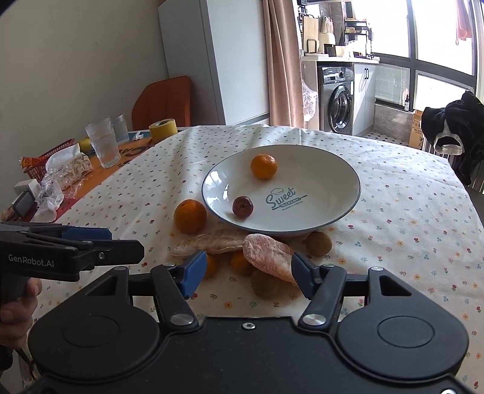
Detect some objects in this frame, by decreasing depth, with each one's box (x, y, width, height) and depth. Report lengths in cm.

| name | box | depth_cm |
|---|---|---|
| washing machine | [318, 66, 36, 69] | 160.5 |
| pink curtain | [263, 0, 41, 128] | 115.3 |
| orange chair | [132, 76, 59, 55] | 112.0 |
| clear drinking glass | [112, 114, 17, 31] | 64.1 |
| yellow tape roll | [149, 119, 29, 25] | 58.8 |
| clear drinking glass | [85, 117, 36, 51] | 47.2 |
| orange fruit | [250, 154, 27, 26] | 34.0 |
| white plate | [202, 145, 159, 90] | 32.0 |
| dark red fruit | [232, 196, 21, 23] | 27.6 |
| orange fruit | [174, 199, 33, 35] | 26.7 |
| brown round fruit | [306, 232, 26, 24] | 22.4 |
| orange fruit | [204, 254, 15, 25] | 22.1 |
| orange fruit | [231, 251, 25, 25] | 21.2 |
| brown round fruit | [251, 270, 29, 29] | 19.2 |

